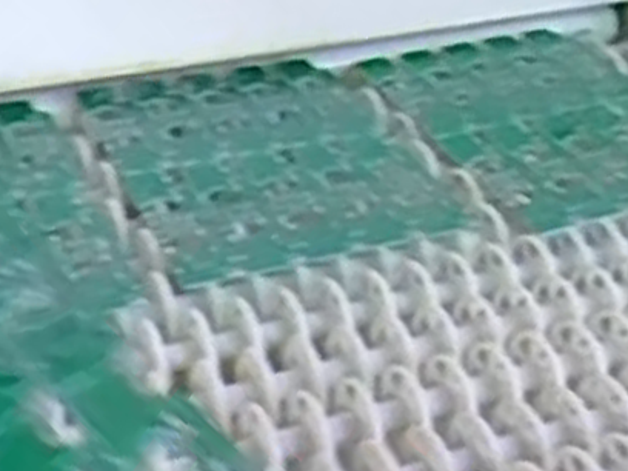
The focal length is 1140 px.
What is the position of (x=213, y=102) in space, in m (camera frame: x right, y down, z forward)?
(-0.064, -0.085, 0.722)

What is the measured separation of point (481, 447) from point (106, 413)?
213 mm

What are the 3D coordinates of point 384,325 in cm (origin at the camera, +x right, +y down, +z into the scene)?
(3.4, 4.4, 57.0)

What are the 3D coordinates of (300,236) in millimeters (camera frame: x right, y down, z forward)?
(-7, 0, 605)

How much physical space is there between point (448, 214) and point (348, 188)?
0.059 m

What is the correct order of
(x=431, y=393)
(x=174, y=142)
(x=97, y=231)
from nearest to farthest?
(x=431, y=393) → (x=97, y=231) → (x=174, y=142)

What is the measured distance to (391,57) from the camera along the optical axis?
0.797 metres

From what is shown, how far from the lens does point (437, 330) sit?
564mm

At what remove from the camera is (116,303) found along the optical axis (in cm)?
55.3

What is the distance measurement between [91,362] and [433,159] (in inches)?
14.56

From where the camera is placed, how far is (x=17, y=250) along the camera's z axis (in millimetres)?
399

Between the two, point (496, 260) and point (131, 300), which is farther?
point (496, 260)

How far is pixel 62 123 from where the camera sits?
69.8 centimetres

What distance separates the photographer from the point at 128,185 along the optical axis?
64.1cm

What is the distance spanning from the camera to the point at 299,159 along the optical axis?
67.5 centimetres

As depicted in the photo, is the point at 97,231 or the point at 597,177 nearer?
the point at 97,231

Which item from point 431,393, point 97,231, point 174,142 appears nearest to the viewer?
point 431,393

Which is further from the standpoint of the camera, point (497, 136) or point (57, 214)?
point (497, 136)

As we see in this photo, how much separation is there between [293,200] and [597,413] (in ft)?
0.655

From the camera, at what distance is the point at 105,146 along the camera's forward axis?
0.674m

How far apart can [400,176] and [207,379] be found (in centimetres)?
20.5

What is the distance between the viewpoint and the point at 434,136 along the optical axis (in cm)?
71.6

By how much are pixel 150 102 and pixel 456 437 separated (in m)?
0.317
